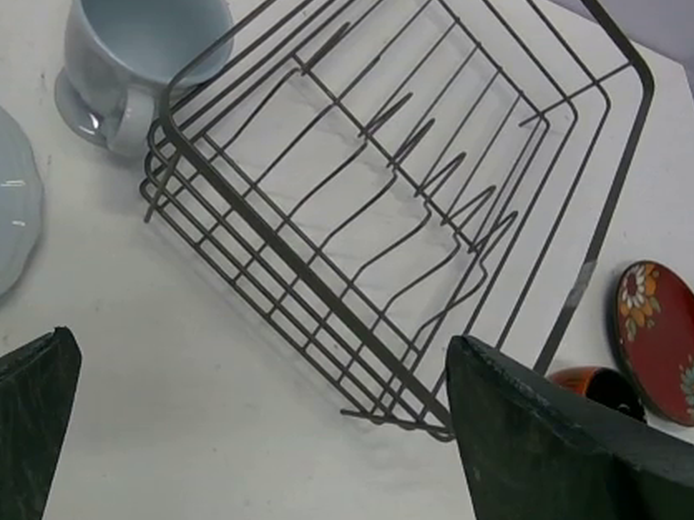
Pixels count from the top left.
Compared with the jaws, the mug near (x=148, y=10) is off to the left.
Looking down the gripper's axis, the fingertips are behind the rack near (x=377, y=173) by thirty centimetres.
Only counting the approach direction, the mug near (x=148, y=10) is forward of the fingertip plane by twenty-six centimetres.
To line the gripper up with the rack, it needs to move seven centimetres right.
